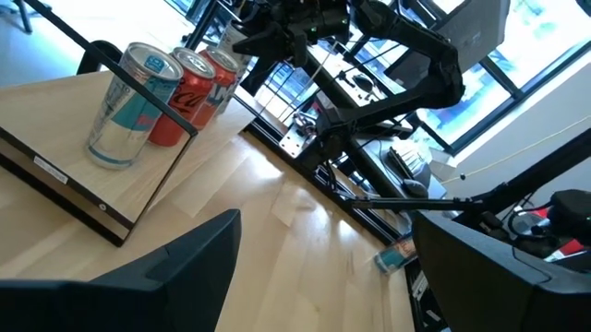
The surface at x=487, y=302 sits 0.070 m from the camera.
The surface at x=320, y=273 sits 0.516 m from the camera.
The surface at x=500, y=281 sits 0.065 m from the camera.
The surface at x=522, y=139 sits 2.930 m from the camera.
